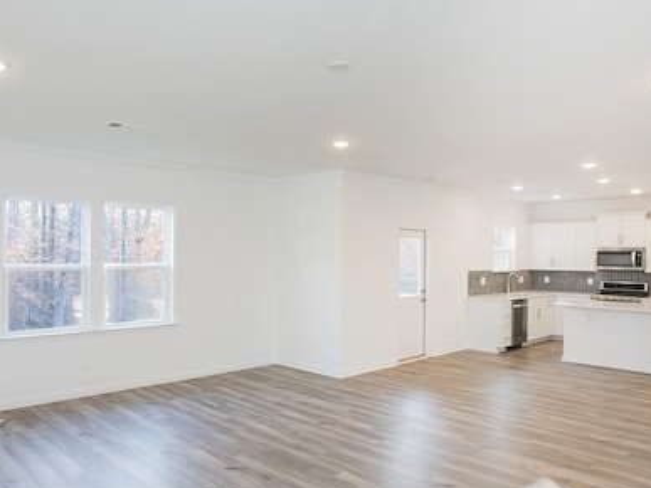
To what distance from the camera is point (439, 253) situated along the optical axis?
8784 millimetres

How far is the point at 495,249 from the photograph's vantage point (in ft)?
34.3

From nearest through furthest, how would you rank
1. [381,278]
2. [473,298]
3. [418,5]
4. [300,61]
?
[418,5]
[300,61]
[381,278]
[473,298]

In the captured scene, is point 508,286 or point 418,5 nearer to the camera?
point 418,5

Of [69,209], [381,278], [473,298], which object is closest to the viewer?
[69,209]

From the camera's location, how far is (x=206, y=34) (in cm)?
270

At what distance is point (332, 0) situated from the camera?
2.37 m

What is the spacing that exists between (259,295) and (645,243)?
264 inches

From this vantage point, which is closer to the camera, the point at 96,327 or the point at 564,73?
the point at 564,73

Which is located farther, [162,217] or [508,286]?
[508,286]

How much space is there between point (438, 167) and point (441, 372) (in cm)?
275

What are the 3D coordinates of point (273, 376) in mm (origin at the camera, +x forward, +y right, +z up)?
(7062, -679, -1687)

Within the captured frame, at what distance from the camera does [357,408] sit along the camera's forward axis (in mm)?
5671

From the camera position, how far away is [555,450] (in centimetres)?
461

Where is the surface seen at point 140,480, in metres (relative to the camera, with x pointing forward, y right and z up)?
(3.76, -1.28, -1.63)

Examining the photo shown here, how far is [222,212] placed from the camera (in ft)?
23.6

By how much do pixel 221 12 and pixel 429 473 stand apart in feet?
11.0

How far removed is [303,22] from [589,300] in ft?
27.3

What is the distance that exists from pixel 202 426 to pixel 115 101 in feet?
9.52

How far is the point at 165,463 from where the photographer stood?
407 centimetres

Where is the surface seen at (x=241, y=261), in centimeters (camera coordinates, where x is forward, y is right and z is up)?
(742, -115, -24)

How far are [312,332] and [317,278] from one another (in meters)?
0.74

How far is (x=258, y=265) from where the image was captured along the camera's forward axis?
763cm
